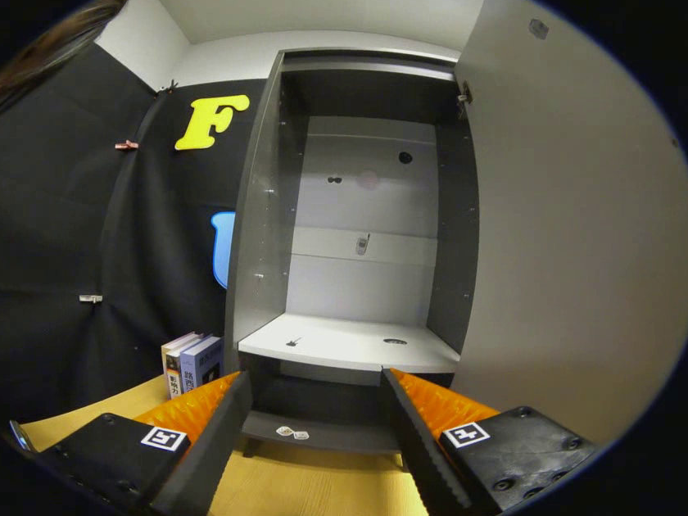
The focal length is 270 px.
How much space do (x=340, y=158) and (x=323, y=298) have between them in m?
0.408

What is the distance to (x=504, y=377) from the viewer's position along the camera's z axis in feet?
0.778

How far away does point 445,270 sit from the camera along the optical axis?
0.540 metres

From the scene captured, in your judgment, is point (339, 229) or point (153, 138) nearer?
point (339, 229)

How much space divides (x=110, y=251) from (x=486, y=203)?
3.973ft

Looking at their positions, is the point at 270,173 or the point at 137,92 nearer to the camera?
the point at 270,173

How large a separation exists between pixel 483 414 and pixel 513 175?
314 mm

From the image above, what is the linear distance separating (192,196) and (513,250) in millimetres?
951

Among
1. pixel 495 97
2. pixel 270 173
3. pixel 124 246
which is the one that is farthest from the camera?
pixel 124 246

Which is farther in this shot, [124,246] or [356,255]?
[124,246]

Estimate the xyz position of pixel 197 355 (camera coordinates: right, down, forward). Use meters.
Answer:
(-0.293, 0.230, 0.441)

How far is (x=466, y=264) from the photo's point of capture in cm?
42.6

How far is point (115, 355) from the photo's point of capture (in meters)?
0.731

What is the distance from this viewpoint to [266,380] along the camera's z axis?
0.473 m

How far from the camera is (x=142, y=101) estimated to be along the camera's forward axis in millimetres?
738

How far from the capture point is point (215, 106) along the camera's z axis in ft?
2.742

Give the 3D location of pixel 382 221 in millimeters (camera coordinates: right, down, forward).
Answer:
(95, -100, 631)

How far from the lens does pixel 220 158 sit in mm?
820

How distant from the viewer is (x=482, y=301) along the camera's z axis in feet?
1.127

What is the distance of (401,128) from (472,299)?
1.781 feet

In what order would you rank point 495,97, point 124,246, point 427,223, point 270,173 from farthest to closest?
point 124,246 > point 427,223 > point 270,173 > point 495,97

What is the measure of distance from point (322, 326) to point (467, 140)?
1.691 feet

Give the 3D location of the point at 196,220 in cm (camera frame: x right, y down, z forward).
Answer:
(-51.2, -15.0, 80.5)
